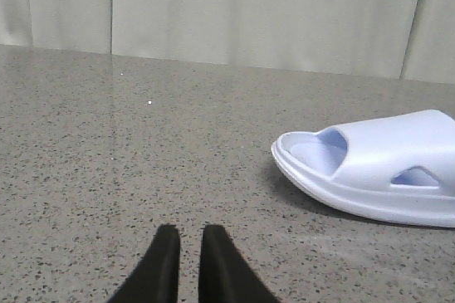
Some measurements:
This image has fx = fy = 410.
- how far ahead along the gripper direction is the slipper located at <388, 168>
Report lengths in cm. Reply in plain English.
- Along the gripper's pointing direction, the slipper located at <388, 168> lies ahead of the fingertips by 14.2 cm.
- Sideways adjustment for the slipper located at <388, 168> in cm? Reply in plain English.
- The sideways correction needed to align the end effector with the slipper located at <388, 168> is 12.8 cm to the right.
